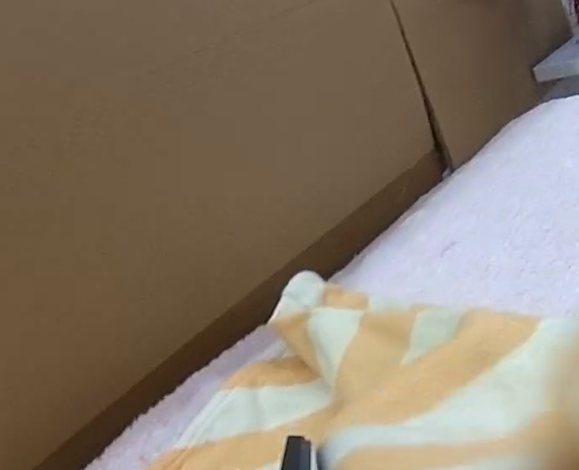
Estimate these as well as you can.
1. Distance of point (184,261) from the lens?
33.3 centimeters
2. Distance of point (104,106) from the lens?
30.3 centimeters
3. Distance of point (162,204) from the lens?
32.4 centimeters
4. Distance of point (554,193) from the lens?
31.5 centimeters
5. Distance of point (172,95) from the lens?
32.6 centimeters
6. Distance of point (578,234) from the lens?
26.5 centimeters
